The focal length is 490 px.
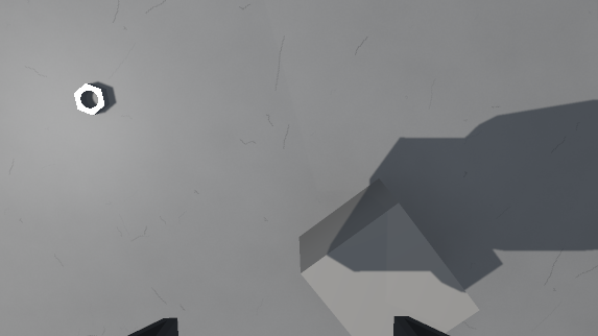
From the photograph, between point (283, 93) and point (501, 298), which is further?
point (501, 298)

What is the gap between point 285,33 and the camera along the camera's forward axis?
0.23 meters

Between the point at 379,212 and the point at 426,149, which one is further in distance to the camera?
the point at 426,149

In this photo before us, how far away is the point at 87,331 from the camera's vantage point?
258mm

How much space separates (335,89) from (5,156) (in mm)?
165

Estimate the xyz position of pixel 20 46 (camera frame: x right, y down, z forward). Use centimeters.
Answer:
(-13.1, -5.7, 23.0)

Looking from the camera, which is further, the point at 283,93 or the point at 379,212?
the point at 283,93

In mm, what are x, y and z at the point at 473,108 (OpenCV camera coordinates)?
(84, -28, 238)

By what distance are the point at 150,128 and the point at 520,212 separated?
188 millimetres

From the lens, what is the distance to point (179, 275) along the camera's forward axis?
25.3cm

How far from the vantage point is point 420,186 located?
0.24 meters

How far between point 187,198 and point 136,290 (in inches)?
2.25

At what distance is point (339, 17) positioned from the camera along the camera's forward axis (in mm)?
229

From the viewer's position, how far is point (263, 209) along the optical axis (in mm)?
247

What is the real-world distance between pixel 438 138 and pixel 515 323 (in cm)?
10.9

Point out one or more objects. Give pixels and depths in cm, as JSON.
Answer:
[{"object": "block", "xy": [380, 271], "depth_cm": 20.5}, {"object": "nut", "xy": [84, 102], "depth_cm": 23.1}]

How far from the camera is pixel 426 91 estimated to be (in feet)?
0.78

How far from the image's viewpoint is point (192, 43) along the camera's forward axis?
0.23 m
